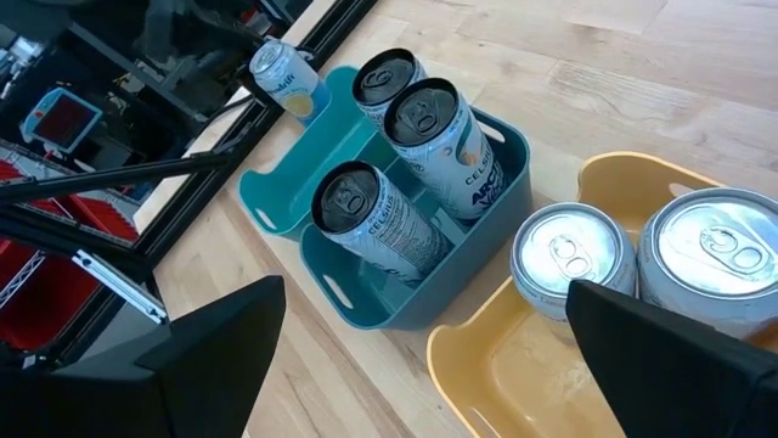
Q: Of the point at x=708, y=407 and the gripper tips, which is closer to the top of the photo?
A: the gripper tips
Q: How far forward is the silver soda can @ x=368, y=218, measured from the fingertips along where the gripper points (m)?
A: around 0.135 meters
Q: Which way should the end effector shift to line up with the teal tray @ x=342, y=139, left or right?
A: left
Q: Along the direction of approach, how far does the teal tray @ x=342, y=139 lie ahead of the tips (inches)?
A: around 17.2 inches
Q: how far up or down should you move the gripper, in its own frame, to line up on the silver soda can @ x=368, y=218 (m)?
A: down 0.029 meters
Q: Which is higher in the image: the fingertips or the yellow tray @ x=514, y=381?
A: the fingertips
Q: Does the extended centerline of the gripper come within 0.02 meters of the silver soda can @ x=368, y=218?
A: no
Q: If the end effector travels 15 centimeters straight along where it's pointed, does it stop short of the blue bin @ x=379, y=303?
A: yes
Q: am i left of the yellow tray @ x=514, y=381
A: yes
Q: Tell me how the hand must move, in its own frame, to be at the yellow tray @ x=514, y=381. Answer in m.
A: right 0.086 meters; down 0.167 meters; forward 0.146 meters
